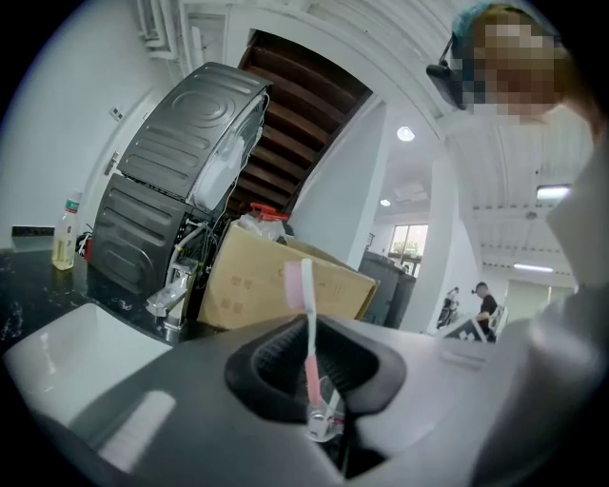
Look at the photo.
I'd like the distance from the camera to pixel (403,321). (Unit: cm) Just the number. 105.6
I'd like the distance from the camera to pixel (226,251). (Unit: cm) Just the number. 33.2
I'd like the distance from the camera to pixel (343,334). (Unit: cm) Just the number. 7.4
I'd like the distance from the camera to pixel (379,314). (Unit: cm) Just the number. 104.4
I'd like the distance from the camera to pixel (436,263). (Unit: cm) Just the number. 98.6
I'd like the distance from the camera to pixel (389,282). (Unit: cm) Just the number. 108.3
